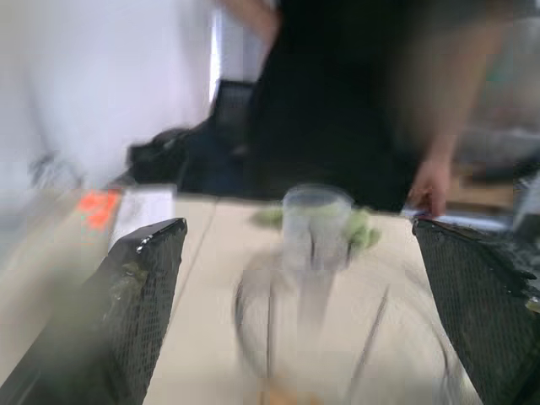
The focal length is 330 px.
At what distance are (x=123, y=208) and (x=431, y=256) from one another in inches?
20.28

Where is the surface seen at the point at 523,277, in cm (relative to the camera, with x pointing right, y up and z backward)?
(4.8, -1.4, -6.1)

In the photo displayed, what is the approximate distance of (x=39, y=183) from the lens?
2.688ft

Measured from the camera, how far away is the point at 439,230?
0.09 m

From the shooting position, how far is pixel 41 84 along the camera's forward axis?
83.0cm

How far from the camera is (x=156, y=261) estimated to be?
0.07 metres

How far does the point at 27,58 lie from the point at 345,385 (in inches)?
37.88

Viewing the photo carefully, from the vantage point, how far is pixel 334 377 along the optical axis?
315mm

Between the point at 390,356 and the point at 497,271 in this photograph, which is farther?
the point at 390,356

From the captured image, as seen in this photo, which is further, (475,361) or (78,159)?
(78,159)

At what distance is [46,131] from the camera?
34.06 inches

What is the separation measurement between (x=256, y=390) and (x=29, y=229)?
0.38 meters

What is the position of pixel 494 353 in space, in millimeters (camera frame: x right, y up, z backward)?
(44, -29, -64)

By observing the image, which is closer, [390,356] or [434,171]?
[390,356]

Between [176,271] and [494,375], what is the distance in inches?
3.04

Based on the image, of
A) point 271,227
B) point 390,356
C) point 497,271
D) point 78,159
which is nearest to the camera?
point 497,271

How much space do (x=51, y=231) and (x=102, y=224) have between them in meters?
0.07

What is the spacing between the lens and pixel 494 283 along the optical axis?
6.5cm

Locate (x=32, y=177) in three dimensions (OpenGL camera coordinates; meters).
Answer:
(-0.604, 0.069, -0.840)

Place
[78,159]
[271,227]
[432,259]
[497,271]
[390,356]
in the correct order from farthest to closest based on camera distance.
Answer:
[78,159] > [271,227] > [390,356] > [432,259] > [497,271]

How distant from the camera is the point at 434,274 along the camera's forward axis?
0.09 metres

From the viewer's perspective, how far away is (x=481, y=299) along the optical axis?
2.70 inches
